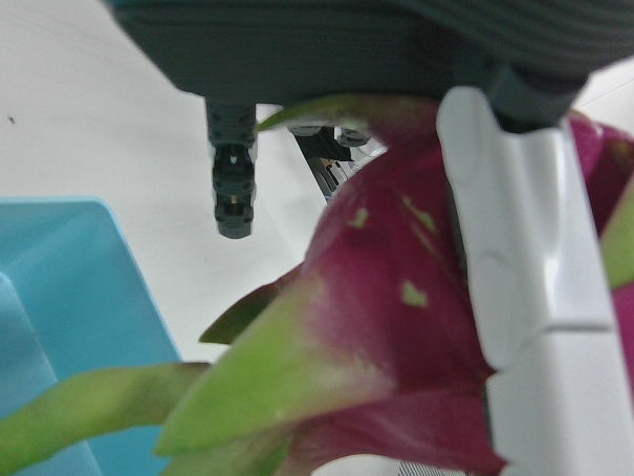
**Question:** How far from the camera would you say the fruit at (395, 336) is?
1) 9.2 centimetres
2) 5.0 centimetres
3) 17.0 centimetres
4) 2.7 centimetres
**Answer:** 1

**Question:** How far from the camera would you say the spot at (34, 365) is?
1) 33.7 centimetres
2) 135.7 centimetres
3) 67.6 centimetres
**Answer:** 1

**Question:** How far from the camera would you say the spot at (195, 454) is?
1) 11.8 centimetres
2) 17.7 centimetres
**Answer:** 1

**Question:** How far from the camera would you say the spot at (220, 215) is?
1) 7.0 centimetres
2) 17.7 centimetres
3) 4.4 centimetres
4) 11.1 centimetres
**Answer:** 2

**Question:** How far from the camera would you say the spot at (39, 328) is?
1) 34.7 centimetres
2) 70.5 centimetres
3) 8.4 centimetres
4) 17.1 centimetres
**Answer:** 1

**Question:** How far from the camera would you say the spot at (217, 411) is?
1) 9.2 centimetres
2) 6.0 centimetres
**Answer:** 1

